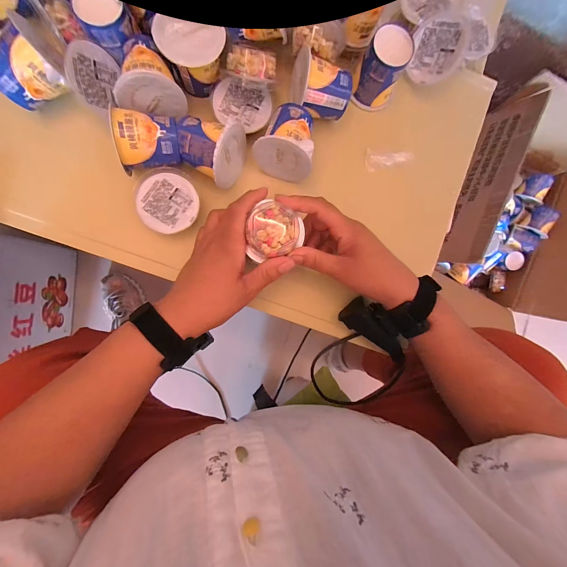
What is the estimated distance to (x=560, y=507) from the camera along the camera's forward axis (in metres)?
0.168

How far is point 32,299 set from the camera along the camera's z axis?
21.14 inches

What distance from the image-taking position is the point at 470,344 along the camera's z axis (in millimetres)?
255

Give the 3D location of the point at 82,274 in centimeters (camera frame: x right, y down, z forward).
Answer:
(-53.6, -2.4, 68.4)

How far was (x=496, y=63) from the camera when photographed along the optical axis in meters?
0.743

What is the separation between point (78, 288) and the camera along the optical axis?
674 mm

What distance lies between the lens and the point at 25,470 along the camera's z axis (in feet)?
0.593

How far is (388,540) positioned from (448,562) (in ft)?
0.101

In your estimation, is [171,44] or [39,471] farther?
[171,44]

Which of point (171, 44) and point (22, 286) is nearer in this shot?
point (171, 44)

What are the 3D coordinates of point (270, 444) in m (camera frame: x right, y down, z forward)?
(-0.011, 0.136, 0.218)

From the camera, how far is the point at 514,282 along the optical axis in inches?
25.03

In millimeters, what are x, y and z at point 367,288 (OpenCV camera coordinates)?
(87, 5, 267)

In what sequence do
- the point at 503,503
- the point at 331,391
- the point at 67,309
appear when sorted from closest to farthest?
1. the point at 503,503
2. the point at 331,391
3. the point at 67,309

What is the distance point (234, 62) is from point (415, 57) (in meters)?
0.236

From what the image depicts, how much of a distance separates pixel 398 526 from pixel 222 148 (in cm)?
33.7

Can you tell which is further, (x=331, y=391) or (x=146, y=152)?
(x=331, y=391)

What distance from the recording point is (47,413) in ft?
0.639

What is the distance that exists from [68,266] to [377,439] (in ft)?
2.494

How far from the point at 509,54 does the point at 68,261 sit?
1291 millimetres

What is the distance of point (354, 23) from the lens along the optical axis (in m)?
0.292

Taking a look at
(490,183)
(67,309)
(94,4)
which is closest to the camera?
(94,4)

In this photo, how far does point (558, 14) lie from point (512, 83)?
0.639 ft
